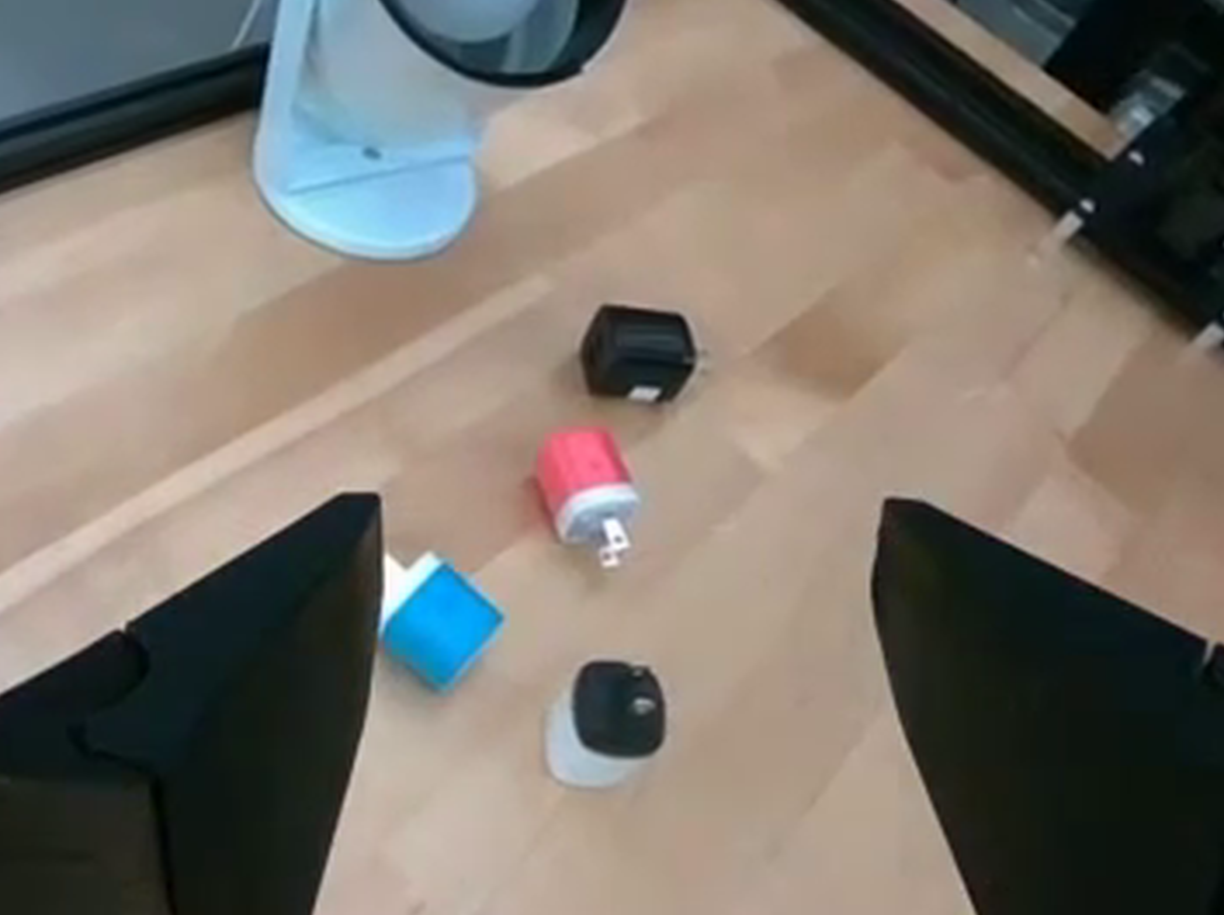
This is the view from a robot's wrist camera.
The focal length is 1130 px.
Q1. Sweeping upward from the bottom border of the picture, would the black block near (639, 348) be reached before the blue block near (438, 618)?
A1. No

Q2. To put a marker next to the blue block near (438, 618) on the side nearest the black block near (639, 348), should it go on the left or right of the blue block near (438, 618) in the photo?
A2. Right

Q3. If the image were flipped only top to bottom, which side of the black block near (639, 348) would the blue block near (438, 618) be on, left or right?
A3. Left

